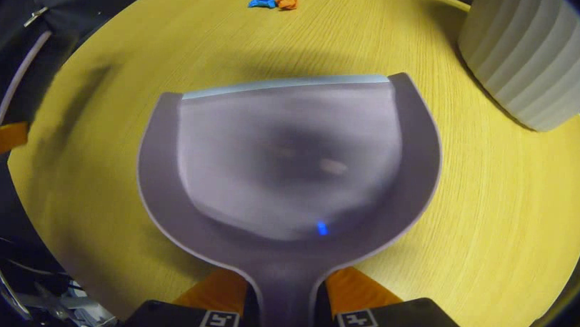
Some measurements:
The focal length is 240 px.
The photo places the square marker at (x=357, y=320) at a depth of 6 cm.
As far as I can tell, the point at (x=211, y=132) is 18 cm from the camera.
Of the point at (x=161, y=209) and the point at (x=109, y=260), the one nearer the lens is the point at (x=161, y=209).
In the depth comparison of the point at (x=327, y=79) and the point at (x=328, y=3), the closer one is the point at (x=327, y=79).
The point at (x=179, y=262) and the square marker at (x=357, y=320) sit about 14 cm from each other.
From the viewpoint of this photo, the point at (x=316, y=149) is 17 cm away.
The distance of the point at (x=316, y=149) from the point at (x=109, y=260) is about 23 cm.
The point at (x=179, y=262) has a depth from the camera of 15 cm.
